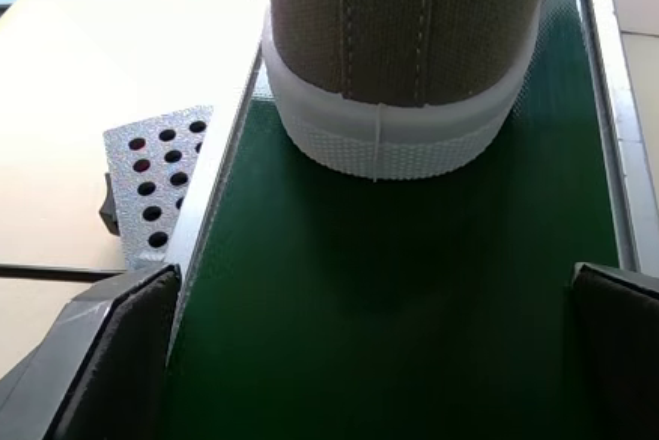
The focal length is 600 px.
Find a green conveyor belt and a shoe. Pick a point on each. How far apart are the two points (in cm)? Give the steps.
Green conveyor belt: at (381, 404), depth ~ 9.3 cm
Shoe: at (400, 35), depth ~ 9.3 cm
Gap in the image plane ~ 5.8 cm
Depth gap = 9.3 - 9.3 = 0.0 cm
Straight-line distance = sqrt(gap in the image plane**2 + depth gap**2) = sqrt(5.8**2 + 0.0**2) = 5.8 cm
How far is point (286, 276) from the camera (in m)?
0.11
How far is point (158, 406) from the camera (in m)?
0.09
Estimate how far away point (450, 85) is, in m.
0.10
